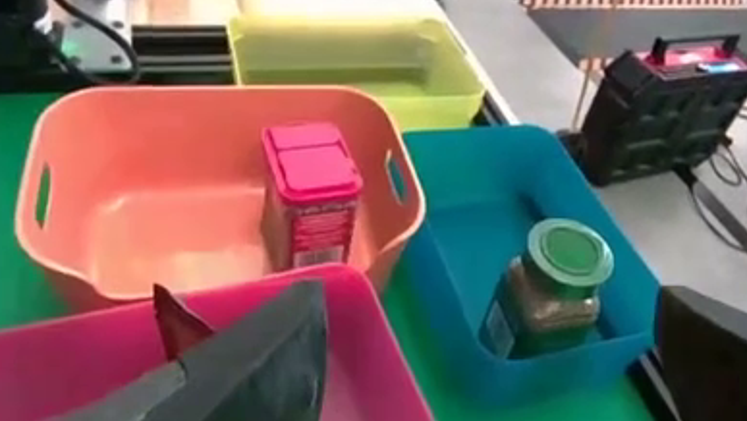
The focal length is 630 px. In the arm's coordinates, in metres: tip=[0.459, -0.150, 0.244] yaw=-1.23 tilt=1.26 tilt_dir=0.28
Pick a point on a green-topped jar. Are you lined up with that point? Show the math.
Green-topped jar: pixel (549, 292)
Where the gripper would land if lowered vertically: below the image
Offset right in the image ≈ 0.074 m
Offset up in the image ≈ 0.143 m
Image right, in the arm's axes = (cos(yaw), sin(yaw)) = (cos(-1.23), sin(-1.23)) = (0.334, -0.942)
Image up, in the arm's axes = (-sin(yaw), cos(yaw)) = (0.942, 0.334)
Move = offset right × image right + offset up × image up = 0.074 × (0.334, -0.942) + 0.143 × (0.942, 0.334) = (0.159, -0.022) m
New position = tip + move = (0.459, -0.150) + (0.159, -0.022) = (0.618, -0.172) m
Distance to move = √(0.159² + (-0.022)²) = 0.161 m
Lined up (within 0.02 m)? 0.161 ≥ 0.02, so no
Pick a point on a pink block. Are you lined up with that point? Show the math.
Pink block: pixel (311, 196)
Where the gripper would land if lowered vertically: below the image
Offset right in the image ≈ -0.052 m
Offset up in the image ≈ 0.200 m
Image right, in the arm's axes = (cos(yaw), sin(yaw)) = (cos(-1.23), sin(-1.23)) = (0.334, -0.942)
Image up, in the arm's axes = (-sin(yaw), cos(yaw)) = (0.942, 0.334)
Move = offset right × image right + offset up × image up = -0.052 × (0.334, -0.942) + 0.200 × (0.942, 0.334) = (0.171, 0.116) m
New position = tip + move = (0.459, -0.150) + (0.171, 0.116) = (0.630, -0.034) m
Distance to move = √(0.171² + 0.116²) = 0.207 m
Lined up (within 0.02 m)? 0.207 ≥ 0.02, so no
